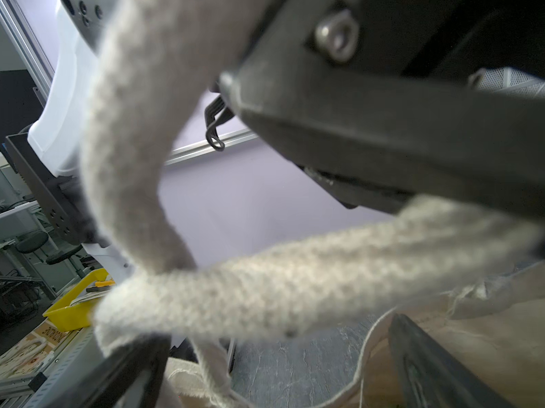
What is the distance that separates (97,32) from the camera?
0.155 meters

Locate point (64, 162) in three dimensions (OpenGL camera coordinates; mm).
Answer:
(-215, 40, -244)

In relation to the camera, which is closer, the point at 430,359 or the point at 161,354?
the point at 430,359

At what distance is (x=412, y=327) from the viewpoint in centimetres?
8.2

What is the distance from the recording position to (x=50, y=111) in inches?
9.05

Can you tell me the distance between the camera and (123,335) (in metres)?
0.067

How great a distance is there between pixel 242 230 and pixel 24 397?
2.083 ft

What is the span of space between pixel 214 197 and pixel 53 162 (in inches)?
16.18

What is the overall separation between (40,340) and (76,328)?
44.8 centimetres

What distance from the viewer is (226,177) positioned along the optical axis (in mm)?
624

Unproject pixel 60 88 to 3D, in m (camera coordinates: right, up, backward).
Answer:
(-0.196, 0.100, -0.216)

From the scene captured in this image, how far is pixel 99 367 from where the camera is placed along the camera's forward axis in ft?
0.223

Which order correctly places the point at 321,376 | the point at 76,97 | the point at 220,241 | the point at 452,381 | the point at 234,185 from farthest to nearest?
1. the point at 220,241
2. the point at 234,185
3. the point at 321,376
4. the point at 76,97
5. the point at 452,381

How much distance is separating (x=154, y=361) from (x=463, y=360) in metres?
0.245

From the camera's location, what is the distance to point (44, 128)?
0.236m

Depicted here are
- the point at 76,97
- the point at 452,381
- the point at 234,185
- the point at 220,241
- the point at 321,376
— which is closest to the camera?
the point at 452,381

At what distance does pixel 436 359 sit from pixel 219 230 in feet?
2.147

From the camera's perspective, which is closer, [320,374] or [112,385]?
[112,385]

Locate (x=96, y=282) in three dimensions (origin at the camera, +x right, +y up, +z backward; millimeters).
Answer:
(-602, -253, -817)

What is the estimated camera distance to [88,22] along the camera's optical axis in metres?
0.156

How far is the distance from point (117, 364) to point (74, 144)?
240mm

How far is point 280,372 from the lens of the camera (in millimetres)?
440

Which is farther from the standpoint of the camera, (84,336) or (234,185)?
(84,336)
